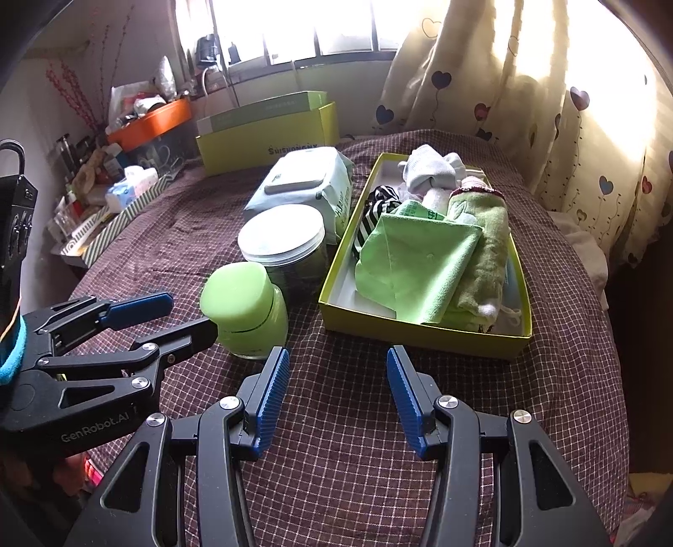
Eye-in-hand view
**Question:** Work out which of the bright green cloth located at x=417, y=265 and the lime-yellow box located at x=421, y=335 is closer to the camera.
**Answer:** The lime-yellow box is in front.

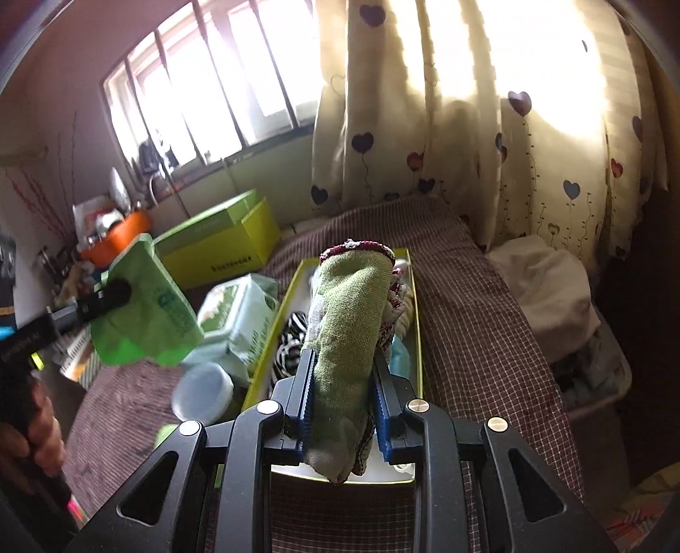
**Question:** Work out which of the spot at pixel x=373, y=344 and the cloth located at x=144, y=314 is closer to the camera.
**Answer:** The spot at pixel x=373, y=344 is in front.

